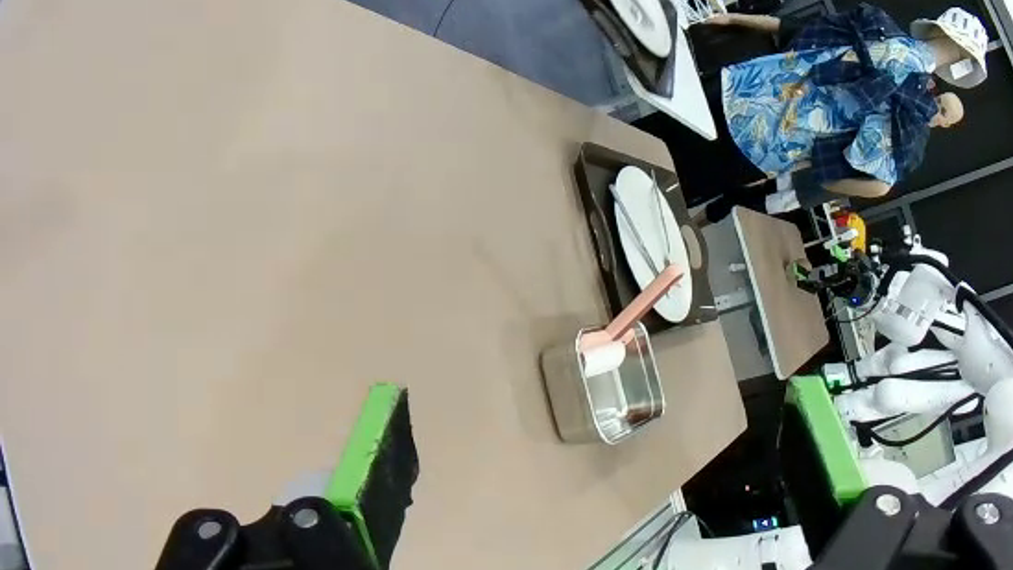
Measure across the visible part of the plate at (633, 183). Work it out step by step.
True size ≈ 25.0 cm
Edges: (623, 168), (681, 319)
Size in the image = √((681 − 623)² + (319 − 168)²) = 162 px
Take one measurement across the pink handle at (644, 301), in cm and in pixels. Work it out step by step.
True size ≈ 10.8 cm
Edges: (609, 338), (679, 267)
Size in the image = √((679 − 609)² + (338 − 267)²) = 100 px
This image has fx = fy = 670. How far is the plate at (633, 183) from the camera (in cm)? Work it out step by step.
Depth = focal length × true size / size in the image = 670 × 25.0 / 162 = 103.4 cm
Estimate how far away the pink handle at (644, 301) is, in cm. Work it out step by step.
Depth = focal length × true size / size in the image = 670 × 10.8 / 100 = 72.4 cm
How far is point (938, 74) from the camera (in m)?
1.759
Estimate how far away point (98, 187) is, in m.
0.331
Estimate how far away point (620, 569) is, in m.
0.938
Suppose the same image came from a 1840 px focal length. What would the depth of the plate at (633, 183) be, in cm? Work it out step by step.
Depth = focal length × true size / size in the image = 1840 × 25.0 / 162 = 284.0 cm
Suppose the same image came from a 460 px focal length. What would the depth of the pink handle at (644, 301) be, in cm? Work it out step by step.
Depth = focal length × true size / size in the image = 460 × 10.8 / 100 = 49.7 cm
